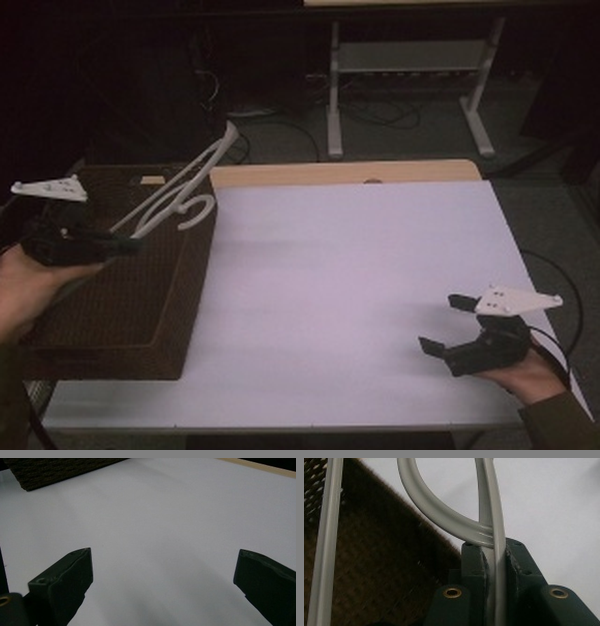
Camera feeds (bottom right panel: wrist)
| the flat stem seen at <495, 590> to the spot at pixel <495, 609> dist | 0.3in |
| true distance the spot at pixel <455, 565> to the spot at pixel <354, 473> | 6.6in |
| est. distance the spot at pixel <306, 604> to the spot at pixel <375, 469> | 9.6in |
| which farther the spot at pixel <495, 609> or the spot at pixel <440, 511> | the spot at pixel <440, 511> |
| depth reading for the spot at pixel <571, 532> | 14.5in |
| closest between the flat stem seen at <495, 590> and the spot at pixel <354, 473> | the flat stem seen at <495, 590> |
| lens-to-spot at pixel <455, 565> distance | 8.5in |
